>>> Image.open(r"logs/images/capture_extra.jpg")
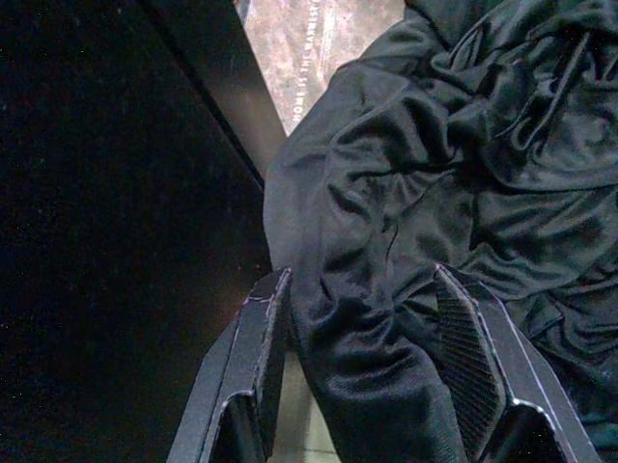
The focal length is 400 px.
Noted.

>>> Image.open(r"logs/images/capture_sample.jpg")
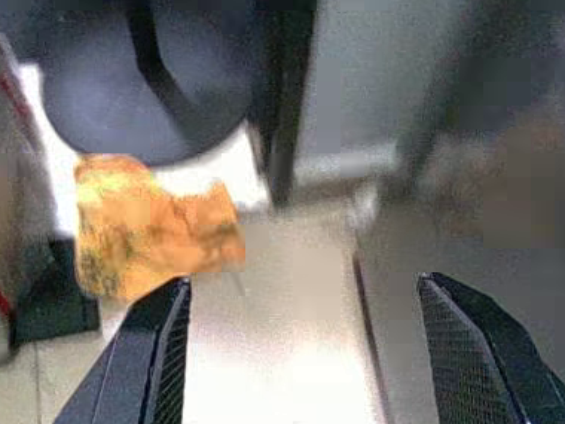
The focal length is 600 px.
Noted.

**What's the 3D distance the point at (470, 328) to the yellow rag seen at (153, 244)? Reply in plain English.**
Going straight from the point at (470, 328) to the yellow rag seen at (153, 244) covers 713 mm.

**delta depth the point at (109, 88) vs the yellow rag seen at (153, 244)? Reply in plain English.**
With the yellow rag seen at (153, 244) set to zero depth, the point at (109, 88) sits at 119 mm.

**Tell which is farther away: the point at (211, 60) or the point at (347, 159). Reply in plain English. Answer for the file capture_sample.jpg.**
Seen from the camera, of the point at (211, 60) and the point at (347, 159) the further one is the point at (211, 60).

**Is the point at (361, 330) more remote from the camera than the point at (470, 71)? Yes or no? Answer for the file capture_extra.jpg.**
No

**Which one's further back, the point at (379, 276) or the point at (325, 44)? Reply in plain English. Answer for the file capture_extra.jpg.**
Measured from the camera, the farther of the point at (379, 276) and the point at (325, 44) is the point at (325, 44).

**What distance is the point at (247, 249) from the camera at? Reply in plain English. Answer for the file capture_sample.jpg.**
The depth of the point at (247, 249) is 838 mm.

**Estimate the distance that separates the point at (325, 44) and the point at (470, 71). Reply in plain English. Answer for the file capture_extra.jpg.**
The segment joining the point at (325, 44) and the point at (470, 71) has a length of 689 mm.

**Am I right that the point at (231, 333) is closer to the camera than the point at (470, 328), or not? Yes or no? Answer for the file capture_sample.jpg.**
No

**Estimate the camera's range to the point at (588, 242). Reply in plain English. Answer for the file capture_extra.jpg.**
The estimated depth of the point at (588, 242) from the camera is 206 mm.

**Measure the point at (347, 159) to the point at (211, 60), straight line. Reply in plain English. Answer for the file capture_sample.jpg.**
The vector from the point at (347, 159) to the point at (211, 60) has a length of 290 mm.

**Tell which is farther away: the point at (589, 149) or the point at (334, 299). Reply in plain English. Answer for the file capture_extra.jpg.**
Of the point at (589, 149) and the point at (334, 299), the one with the larger depth is the point at (589, 149).

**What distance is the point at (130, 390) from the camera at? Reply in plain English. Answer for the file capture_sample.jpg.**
The depth at the point at (130, 390) is 79 mm.

